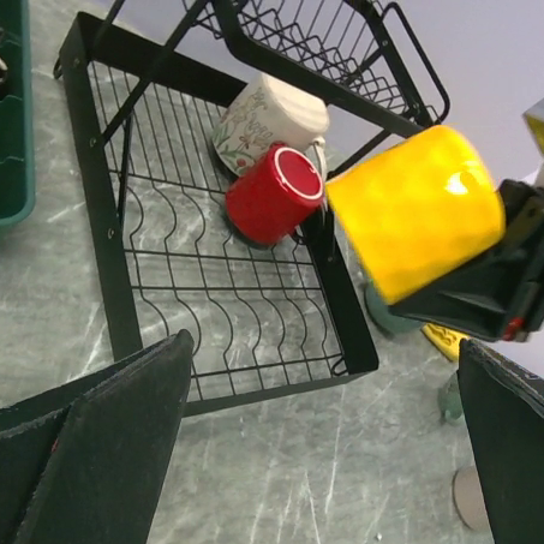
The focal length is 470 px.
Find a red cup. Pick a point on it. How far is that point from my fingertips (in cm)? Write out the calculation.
Where the fingertips would meet: at (324, 347), depth ≈ 14.9 cm
Red cup: at (279, 191), depth ≈ 50.6 cm
Ahead = object depth - fingertip depth = 50.6 - 14.9 = 35.7 cm
Right of the fingertips ≈ -6.3 cm
Down from the fingertips ≈ -12.5 cm
Total distance = √(ahead² + right² + down²) = √(35.7² + (-6.3)² + (-12.5)²) = 38.3 cm
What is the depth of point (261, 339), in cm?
52.5
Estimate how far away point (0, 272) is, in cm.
37.1
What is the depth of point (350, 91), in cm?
37.7
